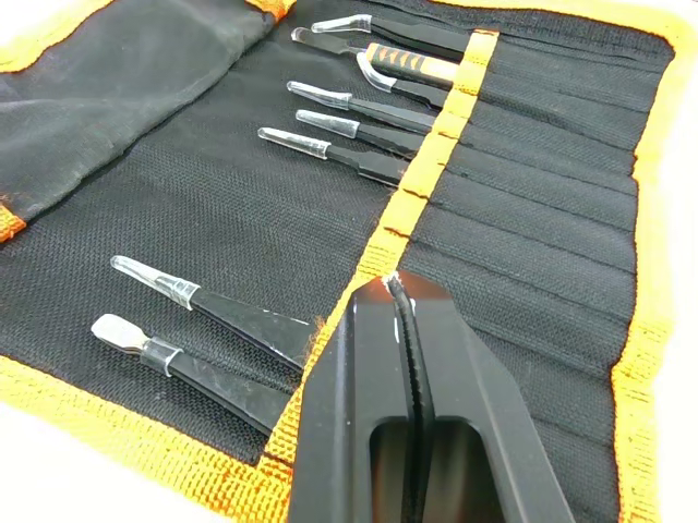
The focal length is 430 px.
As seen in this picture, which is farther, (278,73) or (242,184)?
(278,73)

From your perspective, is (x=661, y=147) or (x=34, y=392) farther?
(x=661, y=147)

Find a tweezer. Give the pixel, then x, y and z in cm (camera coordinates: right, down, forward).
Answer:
[262, 329], at (-2.0, 1.7, 10.1)

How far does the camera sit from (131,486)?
8.5 centimetres

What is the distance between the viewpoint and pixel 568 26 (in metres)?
0.170

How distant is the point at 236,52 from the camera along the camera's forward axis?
166mm

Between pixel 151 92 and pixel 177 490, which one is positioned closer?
pixel 177 490

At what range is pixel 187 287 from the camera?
10.6 centimetres

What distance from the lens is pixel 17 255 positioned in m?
0.110

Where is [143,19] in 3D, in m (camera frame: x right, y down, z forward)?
(-0.076, -0.089, 0.156)

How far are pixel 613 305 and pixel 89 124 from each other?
0.161 metres

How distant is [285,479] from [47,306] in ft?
0.236

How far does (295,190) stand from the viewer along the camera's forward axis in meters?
0.129

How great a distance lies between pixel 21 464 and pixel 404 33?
0.609 ft

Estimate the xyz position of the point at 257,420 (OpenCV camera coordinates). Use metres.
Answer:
(-0.019, 0.035, 0.091)

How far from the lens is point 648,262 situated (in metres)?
0.118

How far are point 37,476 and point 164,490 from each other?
0.026 metres

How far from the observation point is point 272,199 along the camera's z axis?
0.127m
